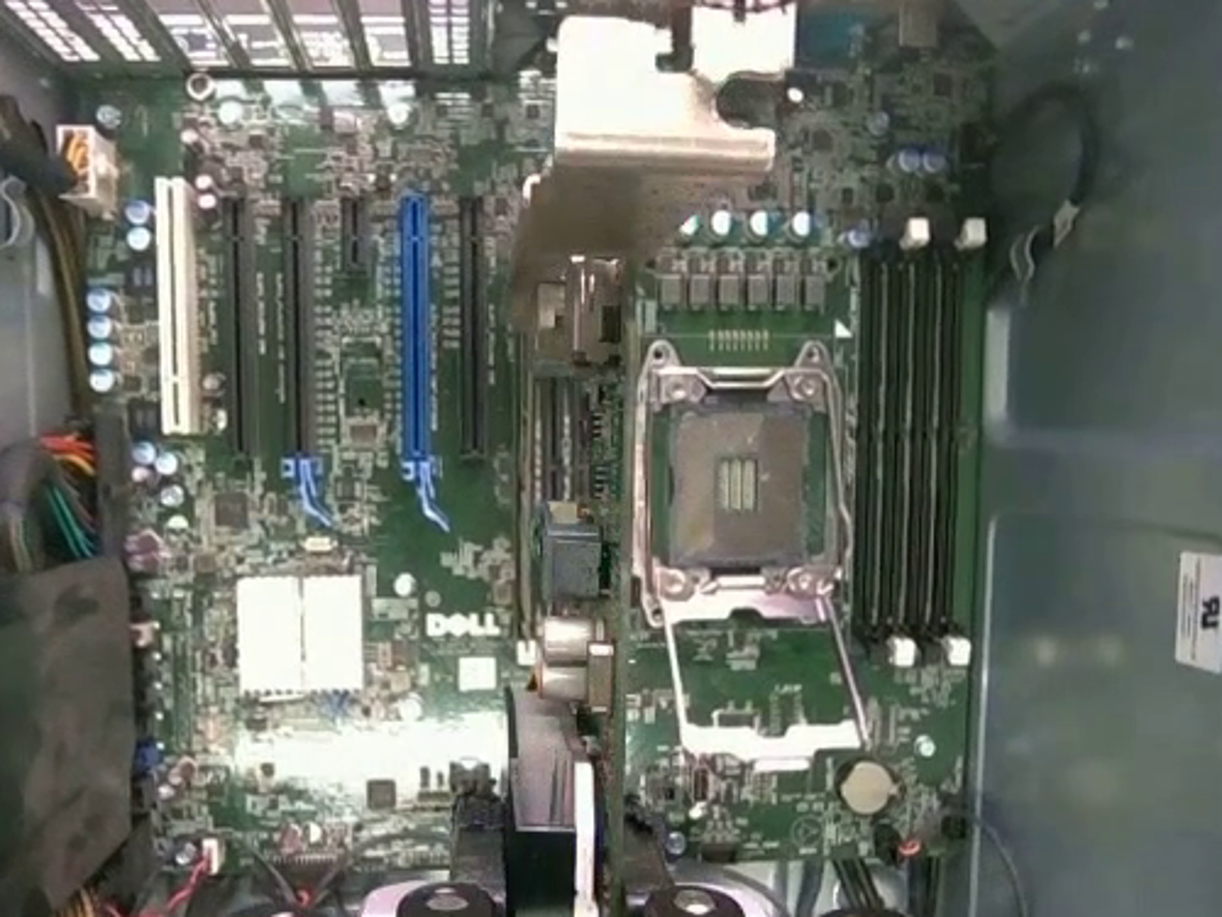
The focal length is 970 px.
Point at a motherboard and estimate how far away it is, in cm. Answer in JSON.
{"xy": [402, 507], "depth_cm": 34.8}
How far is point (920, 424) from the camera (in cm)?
35.0
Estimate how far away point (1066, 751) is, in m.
0.306
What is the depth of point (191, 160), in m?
0.335
